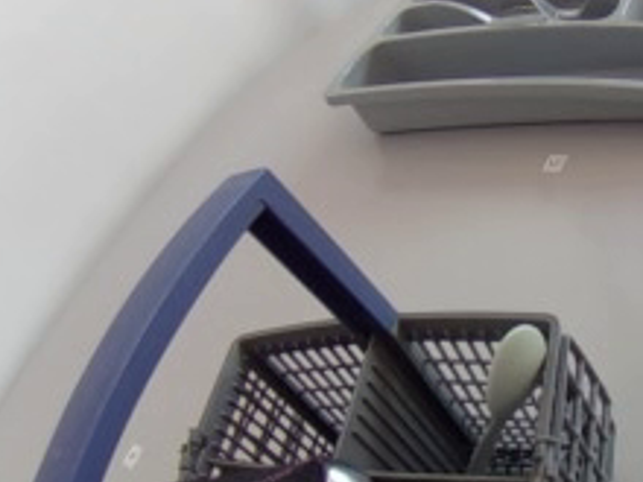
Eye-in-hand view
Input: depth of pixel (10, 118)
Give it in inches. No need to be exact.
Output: Roughly 26 inches from the viewpoint.
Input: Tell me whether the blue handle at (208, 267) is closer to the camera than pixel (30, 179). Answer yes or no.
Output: Yes.
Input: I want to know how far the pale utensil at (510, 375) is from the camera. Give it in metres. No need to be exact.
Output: Close to 0.20 metres.
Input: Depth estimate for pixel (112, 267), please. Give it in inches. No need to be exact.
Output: Pixel (112, 267) sits about 27 inches away.
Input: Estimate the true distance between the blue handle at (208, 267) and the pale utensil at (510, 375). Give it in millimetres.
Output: About 100 millimetres apart.
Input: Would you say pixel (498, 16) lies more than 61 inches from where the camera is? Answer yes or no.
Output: No.
